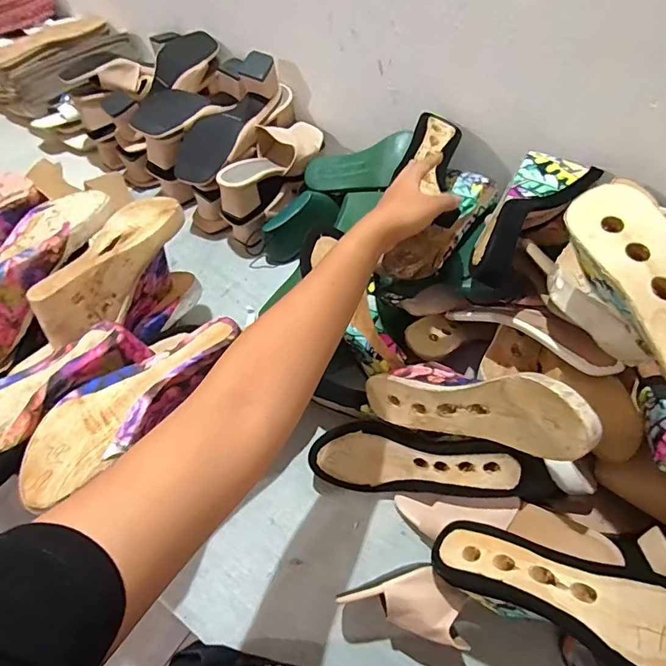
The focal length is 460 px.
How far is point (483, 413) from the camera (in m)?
0.44
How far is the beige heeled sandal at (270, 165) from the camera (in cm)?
74.8
